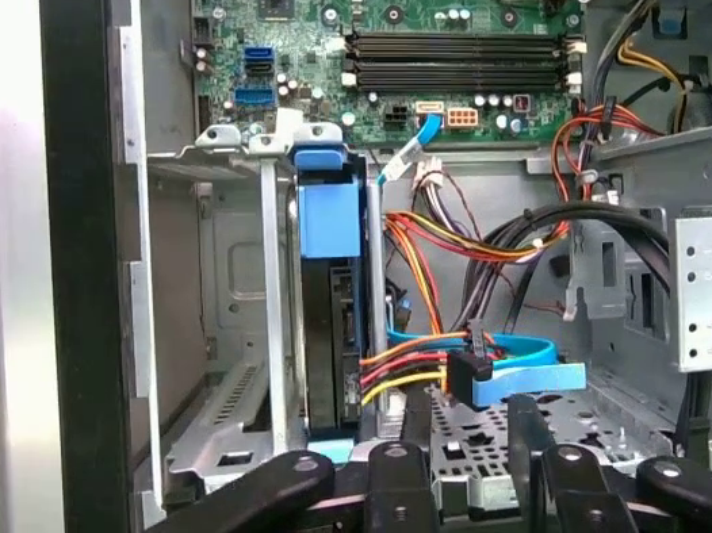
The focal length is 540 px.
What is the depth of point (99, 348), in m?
0.168
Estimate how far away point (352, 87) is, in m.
0.337
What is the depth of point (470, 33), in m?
0.350
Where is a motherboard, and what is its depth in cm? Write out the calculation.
Position in the image: (352, 8)
Edges: (195, 14), (581, 14)
Size in the image = 581 - 195 = 386 px
True size ~ 24.9 cm
Depth = focal length * true size / size in the image = 540 * 24.9 / 386 = 34.8 cm
